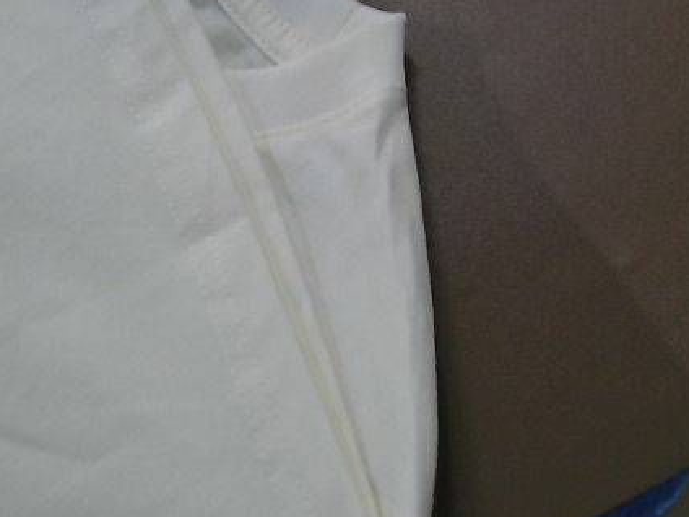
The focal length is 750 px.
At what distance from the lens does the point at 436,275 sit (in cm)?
20.8

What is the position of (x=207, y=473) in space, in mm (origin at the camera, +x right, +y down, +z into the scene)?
(-38, 60, 210)

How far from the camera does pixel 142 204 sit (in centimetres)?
22.0

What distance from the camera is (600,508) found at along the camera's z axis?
0.656ft

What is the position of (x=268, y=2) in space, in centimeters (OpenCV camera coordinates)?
(-2.2, -7.5, 21.9)

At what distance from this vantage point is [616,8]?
20.8cm

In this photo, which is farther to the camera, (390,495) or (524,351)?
(524,351)

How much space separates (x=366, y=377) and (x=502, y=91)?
0.088 metres

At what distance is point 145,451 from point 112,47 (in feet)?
0.389

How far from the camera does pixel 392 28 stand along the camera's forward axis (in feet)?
0.700

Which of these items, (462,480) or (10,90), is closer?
(462,480)

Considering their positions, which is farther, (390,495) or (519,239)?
(519,239)

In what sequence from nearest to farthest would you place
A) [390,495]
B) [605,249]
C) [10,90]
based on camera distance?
[390,495] < [605,249] < [10,90]

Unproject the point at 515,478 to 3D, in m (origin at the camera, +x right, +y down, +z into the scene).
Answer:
(0.046, 0.059, 0.203)

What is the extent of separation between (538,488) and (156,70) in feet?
0.525

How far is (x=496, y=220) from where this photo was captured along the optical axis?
0.207 meters

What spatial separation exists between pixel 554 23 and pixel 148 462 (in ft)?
0.552

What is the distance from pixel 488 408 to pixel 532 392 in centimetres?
1.3

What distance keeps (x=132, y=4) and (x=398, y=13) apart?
0.262 ft

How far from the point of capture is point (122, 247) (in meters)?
0.220

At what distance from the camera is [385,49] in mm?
213

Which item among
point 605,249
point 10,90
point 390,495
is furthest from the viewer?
point 10,90

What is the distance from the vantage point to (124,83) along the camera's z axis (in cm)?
22.2
